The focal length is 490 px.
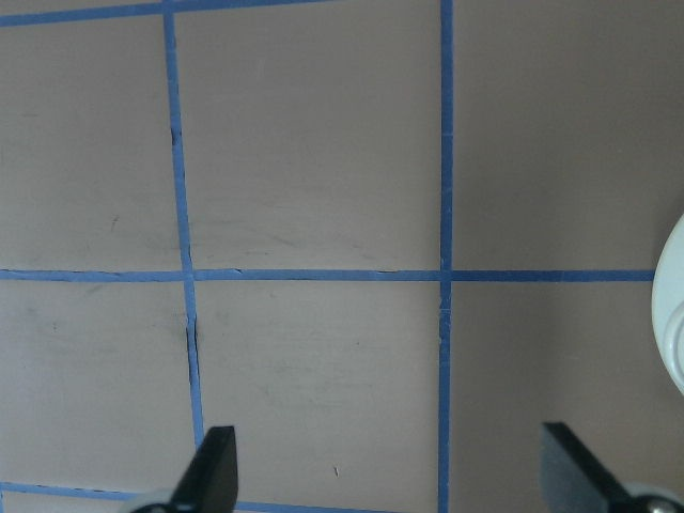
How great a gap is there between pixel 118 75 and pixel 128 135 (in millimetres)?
54

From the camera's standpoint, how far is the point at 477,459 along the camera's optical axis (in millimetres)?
464

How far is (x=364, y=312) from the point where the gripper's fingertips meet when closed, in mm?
296

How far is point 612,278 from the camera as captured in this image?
1.384ft

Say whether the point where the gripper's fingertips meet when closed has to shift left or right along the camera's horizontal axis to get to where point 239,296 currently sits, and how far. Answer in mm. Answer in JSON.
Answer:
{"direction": "left", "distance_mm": 113}

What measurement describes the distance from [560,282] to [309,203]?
0.23 metres

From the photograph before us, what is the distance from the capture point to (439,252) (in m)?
0.44

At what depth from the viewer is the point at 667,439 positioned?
1.434 feet

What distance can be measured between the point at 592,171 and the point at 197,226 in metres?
0.35

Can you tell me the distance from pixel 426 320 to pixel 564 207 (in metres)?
0.15

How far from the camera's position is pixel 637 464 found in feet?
1.46

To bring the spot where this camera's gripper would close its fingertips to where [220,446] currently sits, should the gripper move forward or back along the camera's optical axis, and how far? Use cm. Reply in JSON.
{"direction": "back", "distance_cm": 2.8}

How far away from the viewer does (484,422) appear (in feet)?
1.50

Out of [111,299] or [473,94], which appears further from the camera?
[111,299]

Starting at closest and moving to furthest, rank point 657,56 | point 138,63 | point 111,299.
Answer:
point 657,56 → point 138,63 → point 111,299

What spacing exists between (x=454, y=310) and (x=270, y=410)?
0.669 feet

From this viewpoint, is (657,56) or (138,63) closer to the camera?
(657,56)

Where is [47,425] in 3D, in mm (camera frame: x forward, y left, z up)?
(522, 317, -181)

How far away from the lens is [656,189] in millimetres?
406

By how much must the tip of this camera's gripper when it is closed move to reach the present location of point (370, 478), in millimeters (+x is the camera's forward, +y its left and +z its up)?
(321, -11, -159)

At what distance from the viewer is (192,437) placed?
0.50 m

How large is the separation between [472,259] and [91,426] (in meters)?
0.42

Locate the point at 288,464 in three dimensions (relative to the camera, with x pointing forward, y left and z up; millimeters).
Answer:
(491, 58, -208)

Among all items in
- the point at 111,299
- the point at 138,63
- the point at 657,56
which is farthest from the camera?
the point at 111,299

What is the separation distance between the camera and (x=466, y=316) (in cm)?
44.4

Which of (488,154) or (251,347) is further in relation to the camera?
(251,347)

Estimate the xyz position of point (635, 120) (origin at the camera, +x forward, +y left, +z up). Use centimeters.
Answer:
(40.0, -23.4, 11.0)
